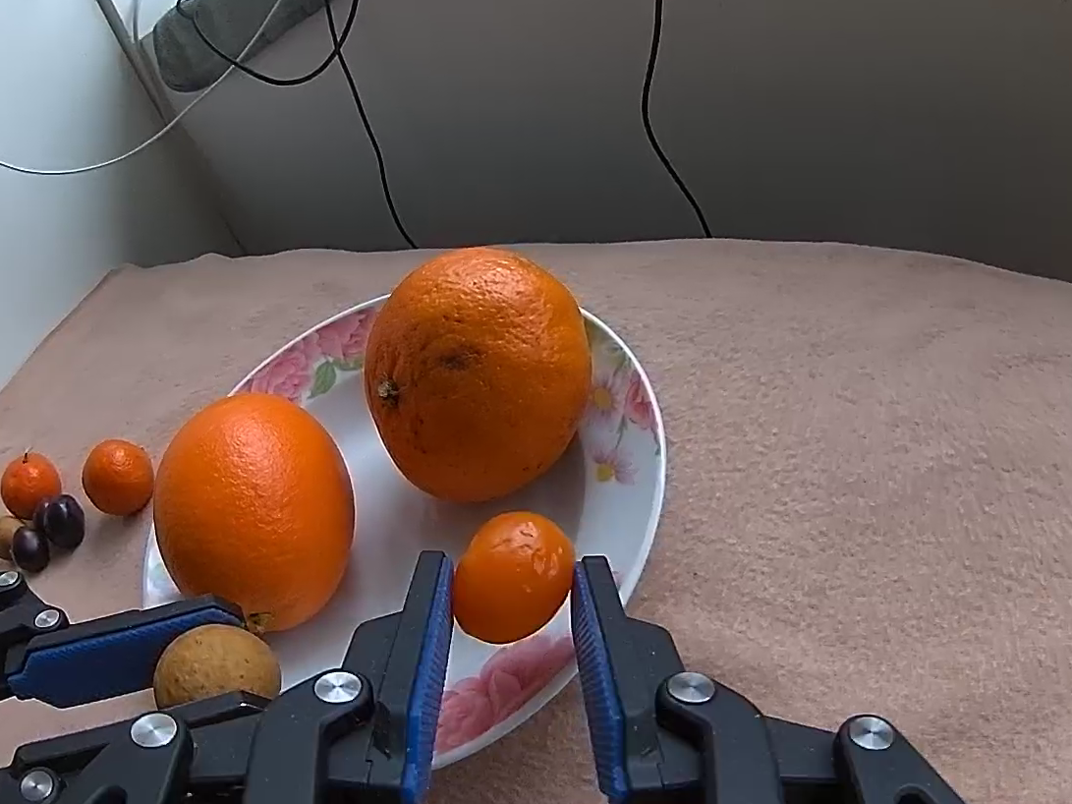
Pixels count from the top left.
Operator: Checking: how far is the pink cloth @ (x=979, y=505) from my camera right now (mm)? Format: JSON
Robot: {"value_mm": 139}
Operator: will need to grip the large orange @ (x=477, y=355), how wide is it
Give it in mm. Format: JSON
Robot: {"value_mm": 63}
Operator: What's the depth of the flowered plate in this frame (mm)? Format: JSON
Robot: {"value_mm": 162}
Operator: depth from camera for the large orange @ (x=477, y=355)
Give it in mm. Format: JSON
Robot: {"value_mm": 147}
